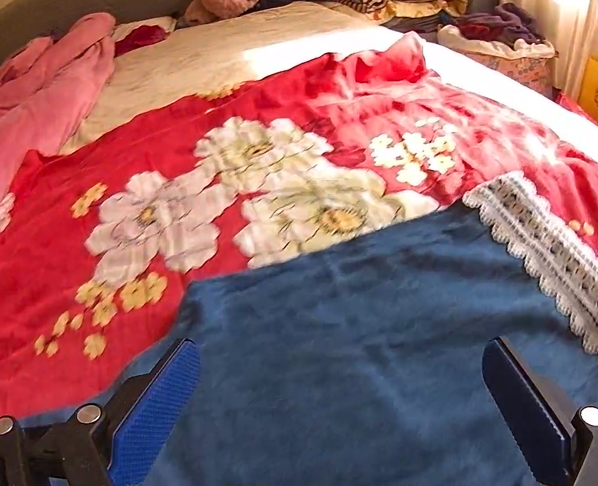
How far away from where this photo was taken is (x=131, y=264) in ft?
0.978

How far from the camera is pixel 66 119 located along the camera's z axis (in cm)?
64.0

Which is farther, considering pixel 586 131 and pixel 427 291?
pixel 586 131

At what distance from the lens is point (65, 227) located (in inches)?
13.02

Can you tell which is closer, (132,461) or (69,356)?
(132,461)

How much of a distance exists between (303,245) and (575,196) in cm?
28.1

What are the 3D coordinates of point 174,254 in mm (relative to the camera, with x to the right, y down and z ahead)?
(-110, 10, 297)

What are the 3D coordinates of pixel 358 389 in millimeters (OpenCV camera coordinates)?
(33, 86, 191)

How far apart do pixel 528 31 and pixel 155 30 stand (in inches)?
66.83

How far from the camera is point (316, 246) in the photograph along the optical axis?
0.284 metres

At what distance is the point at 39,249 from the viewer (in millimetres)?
314

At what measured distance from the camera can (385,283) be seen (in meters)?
0.237

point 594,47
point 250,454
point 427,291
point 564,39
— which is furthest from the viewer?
point 564,39

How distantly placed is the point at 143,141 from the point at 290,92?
0.719 ft

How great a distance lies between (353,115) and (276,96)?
0.366 ft

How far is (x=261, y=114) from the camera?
449 mm

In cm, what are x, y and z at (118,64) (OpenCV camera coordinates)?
(-74.4, -70.4, 114.3)

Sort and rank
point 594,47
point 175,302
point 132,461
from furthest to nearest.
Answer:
point 594,47
point 175,302
point 132,461

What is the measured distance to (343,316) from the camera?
0.226m

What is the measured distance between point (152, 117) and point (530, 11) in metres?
1.824

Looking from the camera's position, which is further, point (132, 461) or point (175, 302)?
point (175, 302)

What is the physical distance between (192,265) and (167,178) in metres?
0.147

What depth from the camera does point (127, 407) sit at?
0.074 m
